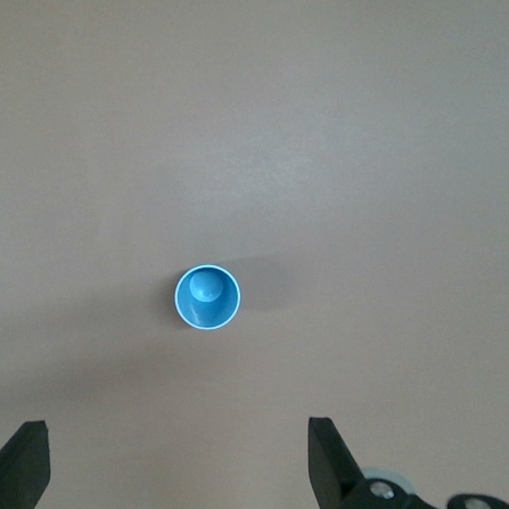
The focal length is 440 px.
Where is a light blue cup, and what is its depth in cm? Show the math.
Position in the image: (208, 292)
Endpoints: (174, 297), (239, 297)
Size in pixels = 239 - 174 = 65 px
Physical size ≈ 8.9 cm
Depth = focal length · physical size / size in pixels = 440 · 8.9 / 65 = 60.2 cm
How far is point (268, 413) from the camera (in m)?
0.647
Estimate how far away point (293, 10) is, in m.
0.583
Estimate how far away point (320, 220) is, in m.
0.619
